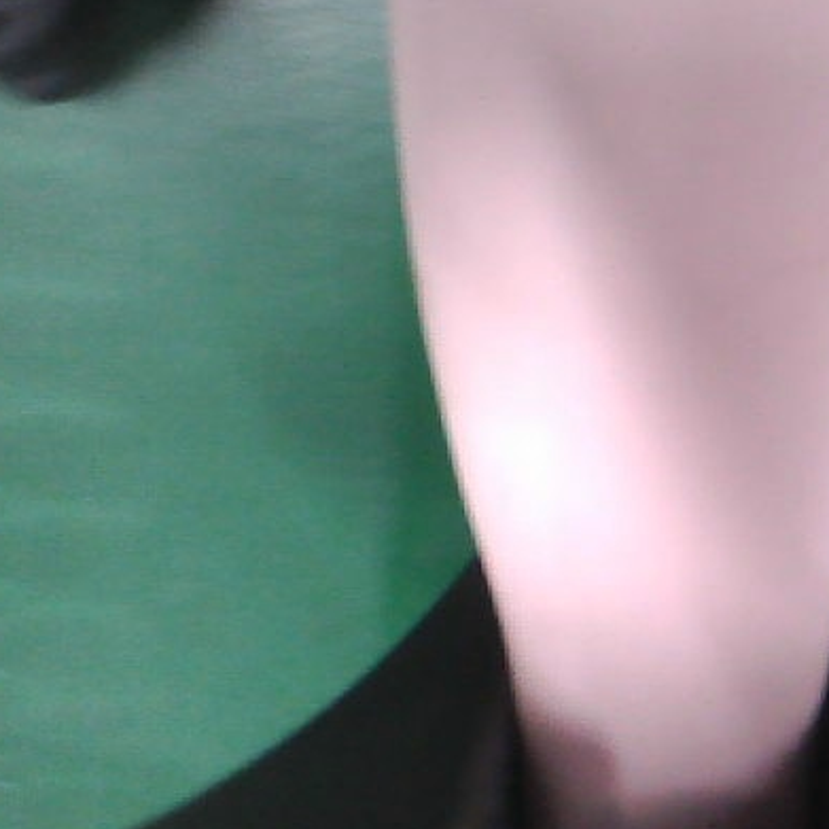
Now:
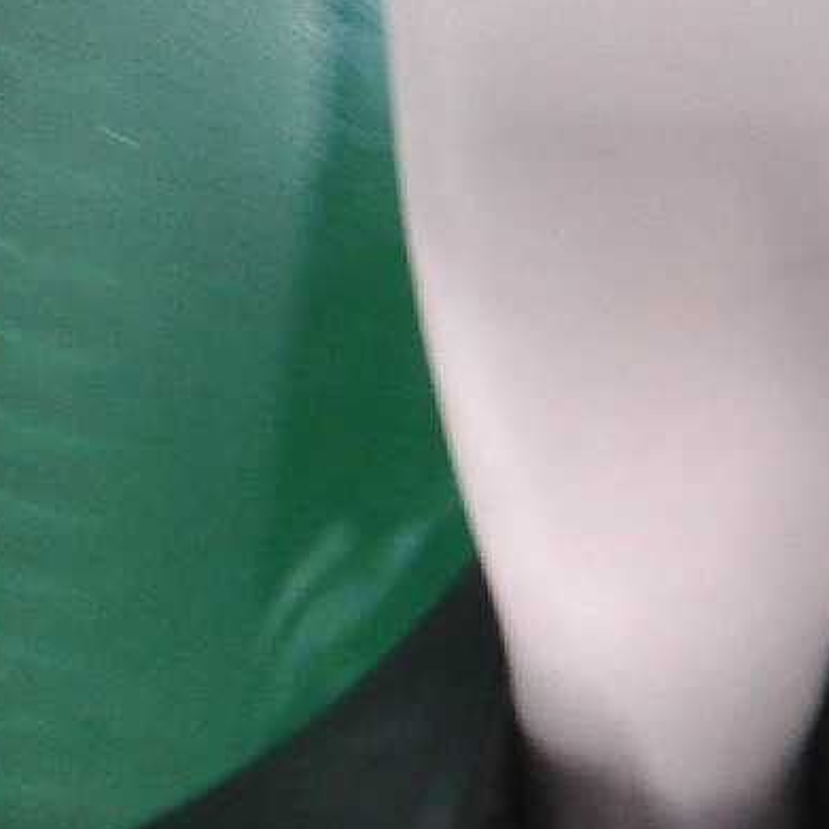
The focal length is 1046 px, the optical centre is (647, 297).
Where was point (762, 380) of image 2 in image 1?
moved
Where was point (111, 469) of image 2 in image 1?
[138, 446]
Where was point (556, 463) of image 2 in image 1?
moved
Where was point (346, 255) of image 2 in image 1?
hidden
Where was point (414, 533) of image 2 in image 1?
hidden
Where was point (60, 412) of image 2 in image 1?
[56, 376]
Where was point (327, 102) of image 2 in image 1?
out of view
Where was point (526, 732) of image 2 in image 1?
on the gripper
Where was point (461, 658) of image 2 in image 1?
on the gripper
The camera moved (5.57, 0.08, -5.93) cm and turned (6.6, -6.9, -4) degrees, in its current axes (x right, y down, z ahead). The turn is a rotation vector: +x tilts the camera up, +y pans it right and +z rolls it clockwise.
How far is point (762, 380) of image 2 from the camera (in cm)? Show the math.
In image 1: it moved, so can't triangulate
Depth by eye ≈ 7.5 cm
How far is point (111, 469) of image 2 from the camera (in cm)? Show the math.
In image 1: (138, 446)
Lens distortion: small
Without the rotation = (138, 446) rotated by (-6.6, 6.9, 4) degrees = (264, 530)
Shift in x = 264 − 111 = 153 px
Pixels from centre = 264 − 647 = -383 px
Depth = (focal length × move right − pixels from centre × move ahead) / shift = (1046 × 5.57 − (-383) × (-5.93)) / 153 = (5826.22 − 2271.19) / 153 = 3555.03 / 153 = 23.2 cm
